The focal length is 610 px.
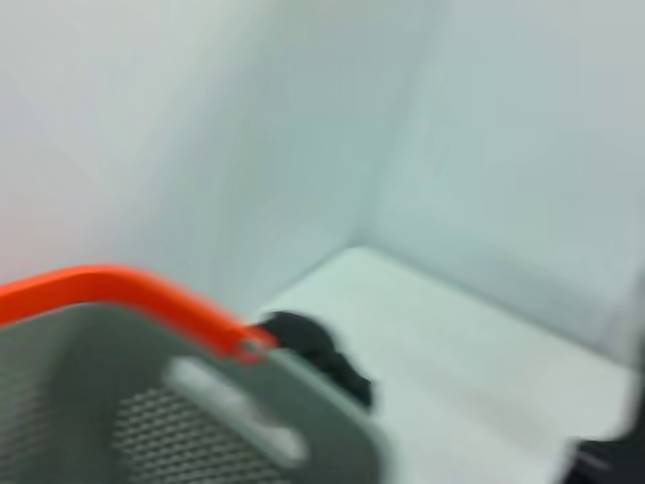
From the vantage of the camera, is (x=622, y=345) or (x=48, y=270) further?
(x=622, y=345)

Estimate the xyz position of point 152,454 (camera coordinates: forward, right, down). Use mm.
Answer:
(455, -120, 153)

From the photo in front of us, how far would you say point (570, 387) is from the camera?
0.734m

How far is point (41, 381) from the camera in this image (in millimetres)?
399

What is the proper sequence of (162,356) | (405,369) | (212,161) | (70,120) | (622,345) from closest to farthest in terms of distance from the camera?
1. (70,120)
2. (162,356)
3. (212,161)
4. (405,369)
5. (622,345)

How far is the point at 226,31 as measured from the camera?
0.462 metres

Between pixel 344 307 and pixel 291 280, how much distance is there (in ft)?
0.244

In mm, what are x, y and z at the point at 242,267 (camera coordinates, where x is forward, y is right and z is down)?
(636, -76, 22)

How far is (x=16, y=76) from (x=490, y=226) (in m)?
0.670

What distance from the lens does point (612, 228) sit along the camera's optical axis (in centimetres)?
78.1

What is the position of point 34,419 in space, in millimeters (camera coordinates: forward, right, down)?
(411, -186, 115)

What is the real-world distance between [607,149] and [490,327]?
26.2 cm

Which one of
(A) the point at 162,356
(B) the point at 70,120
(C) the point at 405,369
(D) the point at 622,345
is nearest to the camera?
(B) the point at 70,120

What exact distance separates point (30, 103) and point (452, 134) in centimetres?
61.5

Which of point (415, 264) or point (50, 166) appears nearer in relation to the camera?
point (50, 166)

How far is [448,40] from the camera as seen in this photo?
806 millimetres

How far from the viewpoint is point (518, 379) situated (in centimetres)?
72.6

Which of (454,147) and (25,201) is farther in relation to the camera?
(454,147)

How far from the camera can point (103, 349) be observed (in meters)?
0.421

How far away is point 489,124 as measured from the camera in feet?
2.672

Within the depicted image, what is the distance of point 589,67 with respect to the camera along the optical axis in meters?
0.734

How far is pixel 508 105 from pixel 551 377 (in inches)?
13.56

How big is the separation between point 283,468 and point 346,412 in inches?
2.89
